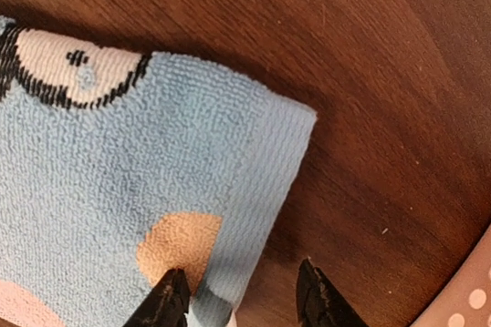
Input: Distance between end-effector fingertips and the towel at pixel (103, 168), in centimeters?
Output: 5.8 cm
